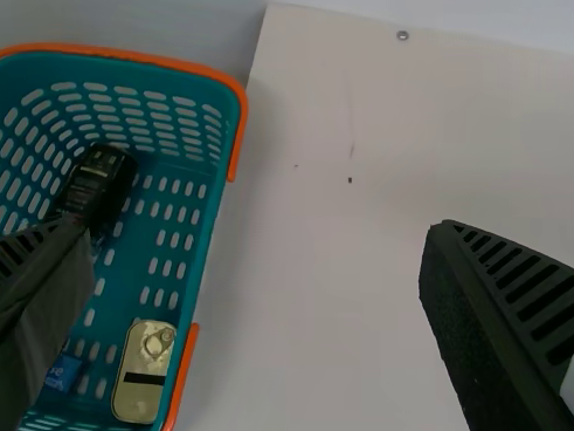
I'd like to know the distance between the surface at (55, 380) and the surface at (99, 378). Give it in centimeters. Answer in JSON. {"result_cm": 4.6}
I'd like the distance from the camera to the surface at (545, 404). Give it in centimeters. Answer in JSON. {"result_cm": 6.6}
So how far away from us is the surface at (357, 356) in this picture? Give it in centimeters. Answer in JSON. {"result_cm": 41.5}
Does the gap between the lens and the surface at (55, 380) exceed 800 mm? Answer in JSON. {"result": false}
